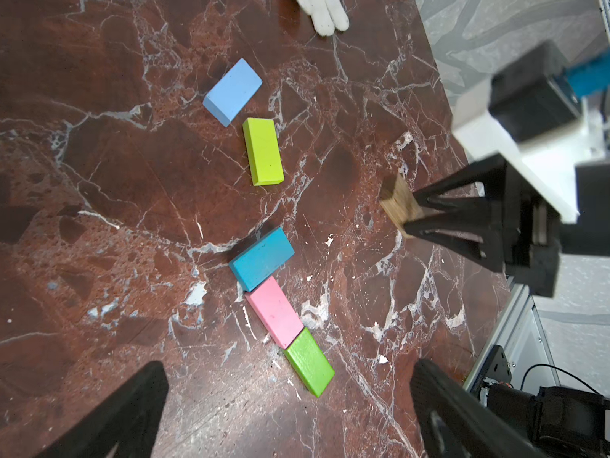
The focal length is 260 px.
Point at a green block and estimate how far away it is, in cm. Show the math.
Location: (307, 358)
Opposite edges: (294, 339), (325, 387)
Size in pixels = √((325 − 294)² + (387 − 339)²) = 57 px
True size ≈ 5.9 cm
Depth = focal length × true size / size in pixels = 260 × 5.9 / 57 = 26.9 cm
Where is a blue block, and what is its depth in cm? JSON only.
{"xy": [238, 84], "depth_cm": 25.0}
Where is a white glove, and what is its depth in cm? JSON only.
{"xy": [334, 21], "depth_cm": 34.9}
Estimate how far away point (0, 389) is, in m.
0.156
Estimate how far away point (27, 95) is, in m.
0.178
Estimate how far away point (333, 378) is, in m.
0.283
